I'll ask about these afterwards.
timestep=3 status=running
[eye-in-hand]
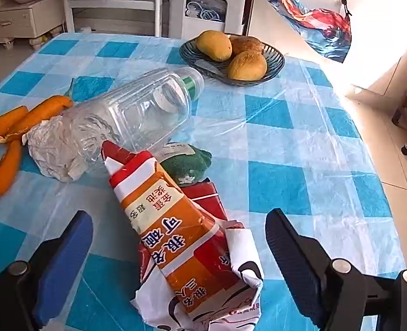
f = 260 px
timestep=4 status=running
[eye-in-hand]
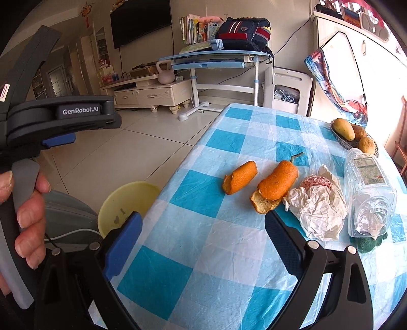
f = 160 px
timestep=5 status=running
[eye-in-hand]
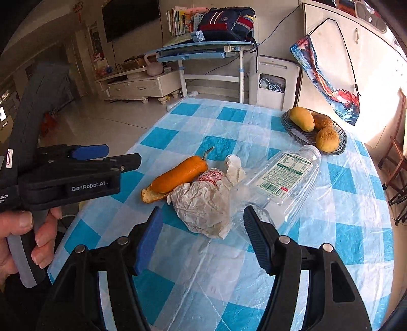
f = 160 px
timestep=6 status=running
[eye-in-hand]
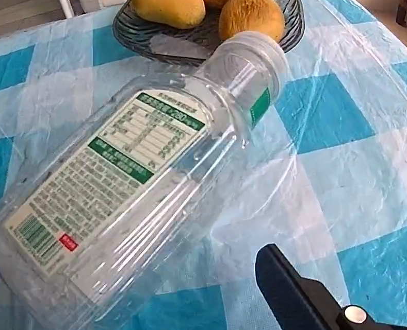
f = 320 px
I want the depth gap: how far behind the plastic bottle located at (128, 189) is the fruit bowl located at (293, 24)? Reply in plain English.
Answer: by 4.5 inches
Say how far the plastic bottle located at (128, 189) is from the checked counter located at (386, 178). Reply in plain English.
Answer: About 5.2 inches, straight-line.
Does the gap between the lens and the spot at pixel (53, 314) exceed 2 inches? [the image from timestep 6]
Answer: Yep
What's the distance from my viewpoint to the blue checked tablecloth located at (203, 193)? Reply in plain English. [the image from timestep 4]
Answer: Approximately 7.0 inches.
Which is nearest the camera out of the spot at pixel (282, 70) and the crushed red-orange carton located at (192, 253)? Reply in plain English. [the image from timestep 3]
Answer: The closer one is the crushed red-orange carton located at (192, 253).
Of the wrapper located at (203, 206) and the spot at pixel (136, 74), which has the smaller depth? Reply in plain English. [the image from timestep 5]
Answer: The wrapper located at (203, 206) is closest.
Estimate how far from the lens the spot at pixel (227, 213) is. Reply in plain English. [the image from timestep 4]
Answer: That's 6.2 inches.
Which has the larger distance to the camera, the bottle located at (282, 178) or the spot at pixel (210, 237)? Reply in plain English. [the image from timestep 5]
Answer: Farther: the spot at pixel (210, 237)
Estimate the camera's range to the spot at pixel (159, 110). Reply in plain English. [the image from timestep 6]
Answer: Maybe 4.1 inches.
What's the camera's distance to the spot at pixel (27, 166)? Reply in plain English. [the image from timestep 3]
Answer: Its depth is about 8.0 inches.
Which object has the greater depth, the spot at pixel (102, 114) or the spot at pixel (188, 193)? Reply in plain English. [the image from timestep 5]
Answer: The spot at pixel (102, 114) is the more distant one.
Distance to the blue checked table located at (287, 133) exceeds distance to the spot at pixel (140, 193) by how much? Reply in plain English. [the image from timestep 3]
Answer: Approximately 5.1 inches.
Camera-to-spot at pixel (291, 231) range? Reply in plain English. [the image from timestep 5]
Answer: The camera is 5.7 inches from the spot at pixel (291, 231).
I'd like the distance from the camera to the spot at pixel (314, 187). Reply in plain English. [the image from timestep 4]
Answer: The camera is 5.1 inches from the spot at pixel (314, 187).
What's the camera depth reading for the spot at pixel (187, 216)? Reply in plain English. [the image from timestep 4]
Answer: About 6.2 inches from the camera.
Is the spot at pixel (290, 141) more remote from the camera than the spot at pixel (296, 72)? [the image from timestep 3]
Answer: Nope
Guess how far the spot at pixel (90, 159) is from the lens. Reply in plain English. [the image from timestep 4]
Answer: Estimated at 41.7 inches.
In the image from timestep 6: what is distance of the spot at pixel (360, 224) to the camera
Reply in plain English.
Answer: Close to 5.3 inches.
